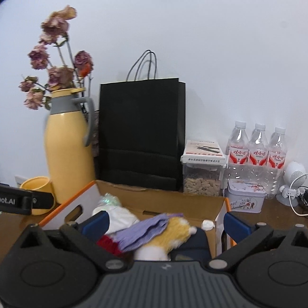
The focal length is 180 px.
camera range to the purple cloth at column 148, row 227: 24.8 cm.
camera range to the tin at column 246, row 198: 39.3 cm.
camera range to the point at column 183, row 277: 4.6 cm.
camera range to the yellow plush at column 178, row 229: 25.6 cm.
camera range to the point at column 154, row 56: 51.2 cm.
